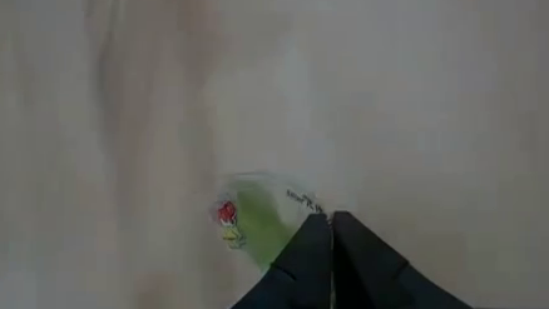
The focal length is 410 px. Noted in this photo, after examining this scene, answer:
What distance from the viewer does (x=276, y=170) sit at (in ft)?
0.474

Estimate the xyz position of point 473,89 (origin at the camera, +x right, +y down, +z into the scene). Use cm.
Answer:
(6.1, -2.0, 12.5)

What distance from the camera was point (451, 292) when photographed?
0.121 metres

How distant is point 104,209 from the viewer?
0.555 ft

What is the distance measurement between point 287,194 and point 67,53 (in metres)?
0.122

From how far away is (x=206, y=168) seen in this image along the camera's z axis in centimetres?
15.4

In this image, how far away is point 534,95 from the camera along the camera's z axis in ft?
0.390

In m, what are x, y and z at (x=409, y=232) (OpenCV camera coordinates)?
(0.042, 0.024, 0.127)

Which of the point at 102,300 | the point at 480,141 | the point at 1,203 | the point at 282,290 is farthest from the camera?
the point at 1,203

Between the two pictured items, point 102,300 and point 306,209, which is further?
point 102,300

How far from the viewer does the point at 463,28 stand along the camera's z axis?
0.418 feet

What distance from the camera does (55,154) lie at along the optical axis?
18.1 centimetres

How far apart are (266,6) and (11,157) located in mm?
138

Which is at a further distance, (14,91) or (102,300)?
(14,91)

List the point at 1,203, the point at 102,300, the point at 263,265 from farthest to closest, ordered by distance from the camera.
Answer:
the point at 1,203
the point at 102,300
the point at 263,265

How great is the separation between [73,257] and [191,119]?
7.9cm

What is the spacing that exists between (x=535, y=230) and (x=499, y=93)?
42 mm

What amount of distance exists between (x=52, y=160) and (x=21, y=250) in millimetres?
43

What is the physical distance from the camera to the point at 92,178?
17.3 centimetres

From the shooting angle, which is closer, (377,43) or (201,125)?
(377,43)

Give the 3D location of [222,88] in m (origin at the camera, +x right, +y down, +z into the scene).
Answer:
(-0.020, -0.025, 0.155)

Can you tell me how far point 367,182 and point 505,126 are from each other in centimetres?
4.4

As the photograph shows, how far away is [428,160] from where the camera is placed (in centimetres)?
12.7
